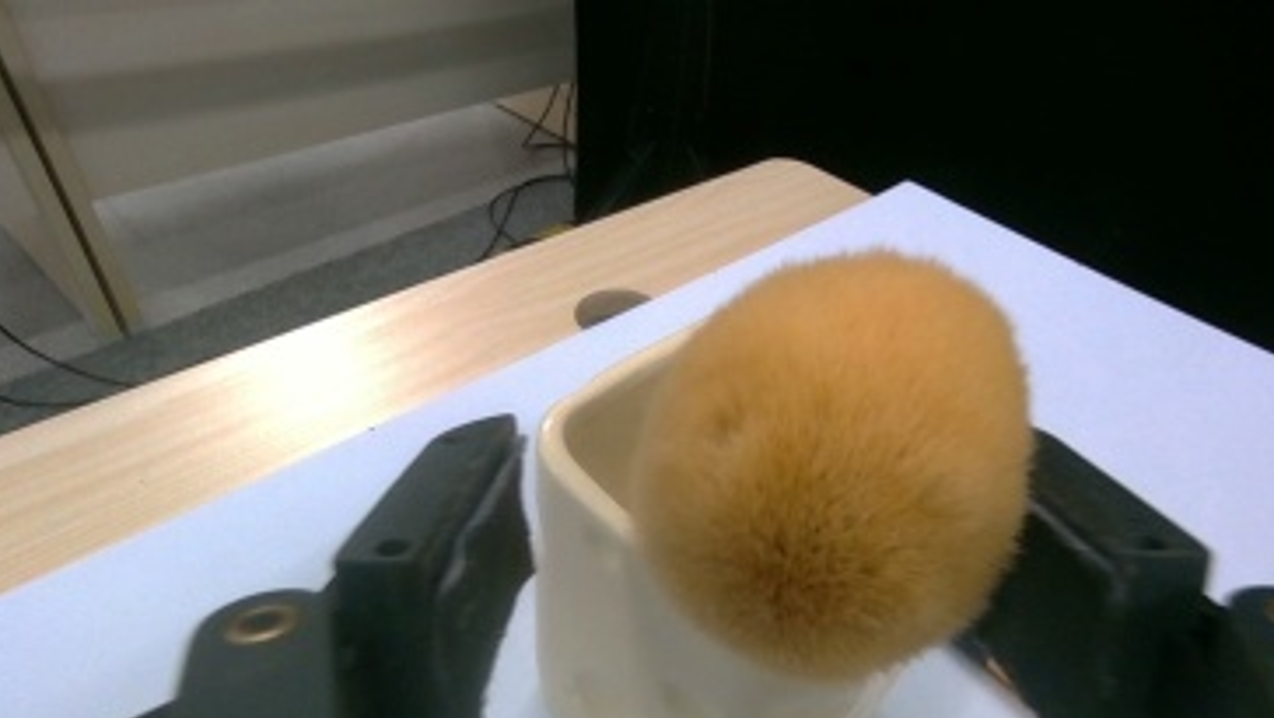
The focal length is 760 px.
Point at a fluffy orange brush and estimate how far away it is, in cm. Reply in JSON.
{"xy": [834, 457], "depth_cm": 6.5}
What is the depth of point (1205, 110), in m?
0.62
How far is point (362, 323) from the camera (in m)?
0.38
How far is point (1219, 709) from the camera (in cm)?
6.4
